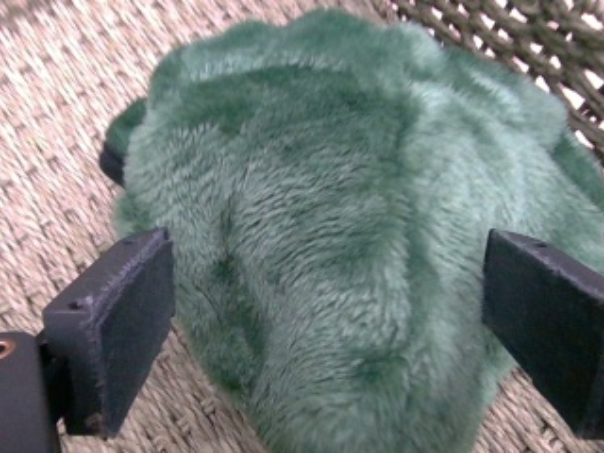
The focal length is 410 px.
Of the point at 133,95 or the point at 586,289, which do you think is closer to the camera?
the point at 586,289

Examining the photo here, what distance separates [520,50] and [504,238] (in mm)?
105

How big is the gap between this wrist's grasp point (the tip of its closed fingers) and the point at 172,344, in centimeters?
8.2

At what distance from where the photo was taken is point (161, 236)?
0.09m

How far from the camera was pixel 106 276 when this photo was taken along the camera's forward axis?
2.86 inches

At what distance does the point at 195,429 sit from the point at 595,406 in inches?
5.07

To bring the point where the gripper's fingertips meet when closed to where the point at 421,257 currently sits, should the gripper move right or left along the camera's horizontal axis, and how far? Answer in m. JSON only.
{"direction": "right", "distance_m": 0.020}

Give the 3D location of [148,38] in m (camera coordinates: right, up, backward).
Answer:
(-0.076, 0.093, -0.201)

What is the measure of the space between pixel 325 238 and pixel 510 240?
0.144ft

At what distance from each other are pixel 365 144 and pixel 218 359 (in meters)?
0.07

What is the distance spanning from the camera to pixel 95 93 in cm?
19.1

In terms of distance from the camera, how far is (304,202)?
11.4 cm

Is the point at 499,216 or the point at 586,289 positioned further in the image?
the point at 499,216

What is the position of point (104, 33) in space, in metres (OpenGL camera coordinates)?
(-0.099, 0.097, -0.201)

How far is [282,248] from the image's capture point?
4.43 inches

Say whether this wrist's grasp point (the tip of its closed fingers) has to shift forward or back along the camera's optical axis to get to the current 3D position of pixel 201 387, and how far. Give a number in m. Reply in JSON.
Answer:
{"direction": "forward", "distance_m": 0.041}

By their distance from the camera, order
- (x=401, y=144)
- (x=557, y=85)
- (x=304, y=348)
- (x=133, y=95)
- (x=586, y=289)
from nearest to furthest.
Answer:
1. (x=586, y=289)
2. (x=304, y=348)
3. (x=401, y=144)
4. (x=557, y=85)
5. (x=133, y=95)

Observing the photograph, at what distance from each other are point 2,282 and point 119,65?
112 mm

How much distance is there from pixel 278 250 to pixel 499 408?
11.3 cm

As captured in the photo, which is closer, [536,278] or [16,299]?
[536,278]

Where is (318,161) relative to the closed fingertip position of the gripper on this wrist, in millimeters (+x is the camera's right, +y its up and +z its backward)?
(-2, 26, -3)

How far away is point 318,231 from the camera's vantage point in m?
0.11

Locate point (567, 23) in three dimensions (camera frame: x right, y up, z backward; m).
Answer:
(0.088, 0.068, -0.138)

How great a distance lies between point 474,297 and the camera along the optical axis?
0.316 feet

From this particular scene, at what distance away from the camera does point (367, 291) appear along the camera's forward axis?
100 millimetres

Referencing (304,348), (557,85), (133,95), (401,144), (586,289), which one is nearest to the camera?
(586,289)

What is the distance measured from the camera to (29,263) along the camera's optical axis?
0.17 metres
